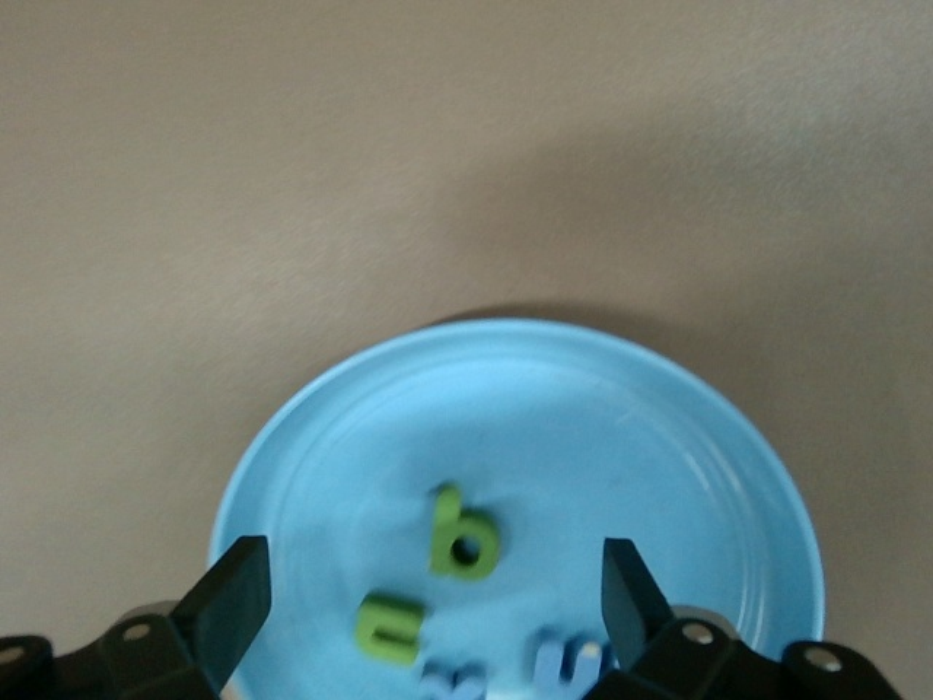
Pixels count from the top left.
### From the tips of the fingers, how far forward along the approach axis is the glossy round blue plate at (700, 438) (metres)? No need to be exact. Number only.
0.02

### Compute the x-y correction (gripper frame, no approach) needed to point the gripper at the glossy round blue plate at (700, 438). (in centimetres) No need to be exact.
right by 8, up by 3

